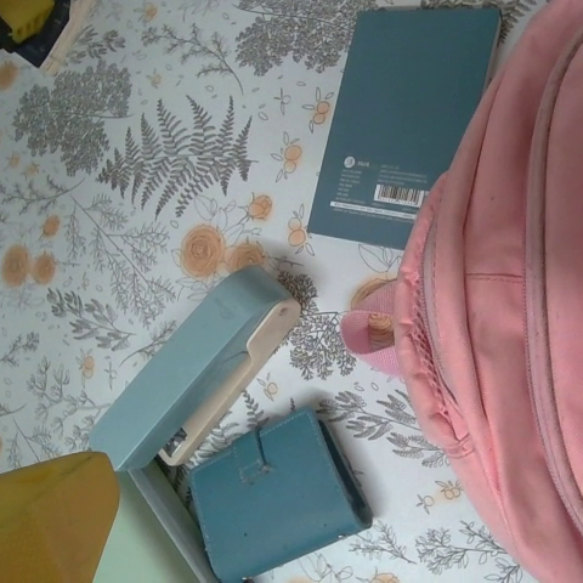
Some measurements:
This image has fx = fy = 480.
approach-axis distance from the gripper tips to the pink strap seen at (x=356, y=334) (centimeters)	17
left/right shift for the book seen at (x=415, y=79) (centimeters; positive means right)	4
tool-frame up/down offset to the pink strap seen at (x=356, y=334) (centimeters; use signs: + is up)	-7
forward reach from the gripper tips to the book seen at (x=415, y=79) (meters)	0.24
